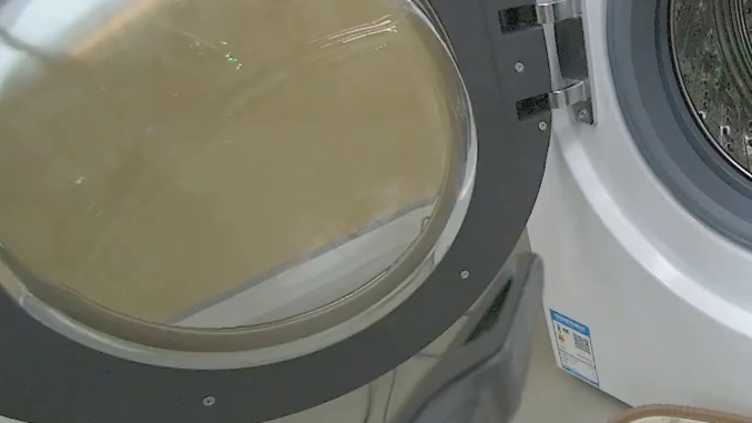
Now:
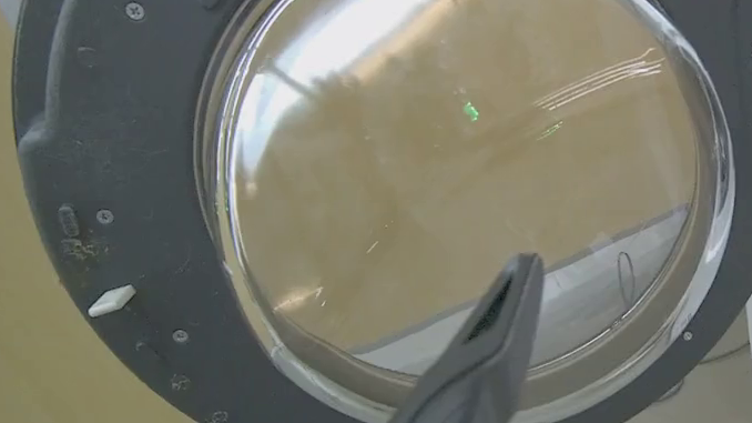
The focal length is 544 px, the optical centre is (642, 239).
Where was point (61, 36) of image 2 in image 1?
out of view
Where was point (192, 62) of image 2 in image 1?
out of view
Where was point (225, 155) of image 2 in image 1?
out of view
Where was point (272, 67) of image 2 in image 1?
out of view
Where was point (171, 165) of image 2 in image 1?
out of view
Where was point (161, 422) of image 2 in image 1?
out of view
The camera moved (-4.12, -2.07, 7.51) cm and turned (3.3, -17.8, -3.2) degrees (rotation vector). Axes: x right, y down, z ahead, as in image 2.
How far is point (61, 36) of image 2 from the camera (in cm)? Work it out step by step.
Same point in image 1: out of view, so can't triangulate
Depth ≈ 23.6 cm
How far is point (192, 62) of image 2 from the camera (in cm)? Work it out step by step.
Same point in image 1: out of view, so can't triangulate
Depth ≈ 25.8 cm
